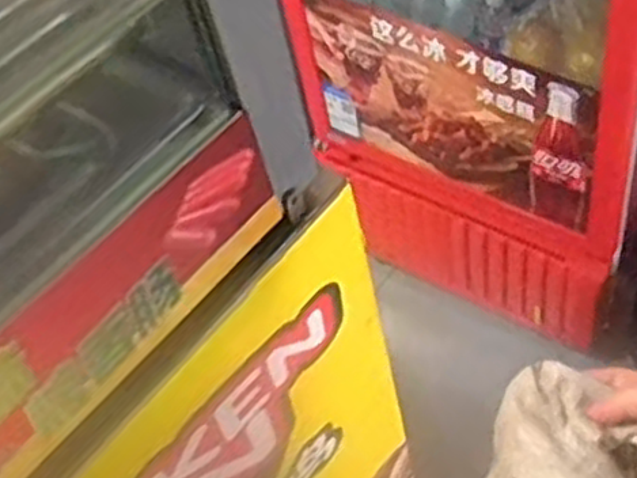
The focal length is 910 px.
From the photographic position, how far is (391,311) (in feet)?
5.946

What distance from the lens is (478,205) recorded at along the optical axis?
5.041 ft

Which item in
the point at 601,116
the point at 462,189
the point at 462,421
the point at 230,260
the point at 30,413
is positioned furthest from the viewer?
the point at 462,421

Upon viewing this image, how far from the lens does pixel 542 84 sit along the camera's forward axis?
1286 mm

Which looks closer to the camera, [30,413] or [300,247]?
[30,413]

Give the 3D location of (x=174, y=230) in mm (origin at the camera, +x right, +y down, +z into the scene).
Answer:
(-90, -5, 602)

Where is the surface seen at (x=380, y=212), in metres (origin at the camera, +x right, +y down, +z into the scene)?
(0.118, -0.049, 1.718)

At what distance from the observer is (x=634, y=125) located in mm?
1311

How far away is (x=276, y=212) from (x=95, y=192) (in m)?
0.138

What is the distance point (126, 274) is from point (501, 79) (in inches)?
34.12

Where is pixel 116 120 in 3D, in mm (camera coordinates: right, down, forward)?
(-125, -74, 608)

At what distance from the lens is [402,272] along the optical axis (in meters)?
1.808

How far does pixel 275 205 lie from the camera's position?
0.672m

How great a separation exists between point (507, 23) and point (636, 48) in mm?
343

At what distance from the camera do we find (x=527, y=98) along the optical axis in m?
1.310

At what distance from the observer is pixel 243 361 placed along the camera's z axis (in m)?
0.707

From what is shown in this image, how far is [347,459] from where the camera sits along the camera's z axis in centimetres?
99.4

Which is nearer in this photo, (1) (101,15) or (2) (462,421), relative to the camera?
(1) (101,15)

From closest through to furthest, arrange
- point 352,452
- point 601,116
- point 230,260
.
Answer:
point 230,260 < point 352,452 < point 601,116

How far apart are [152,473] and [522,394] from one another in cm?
27.8

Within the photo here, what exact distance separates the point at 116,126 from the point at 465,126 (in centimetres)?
91.7

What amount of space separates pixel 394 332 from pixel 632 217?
1.839ft

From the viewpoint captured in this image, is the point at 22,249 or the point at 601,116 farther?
the point at 601,116
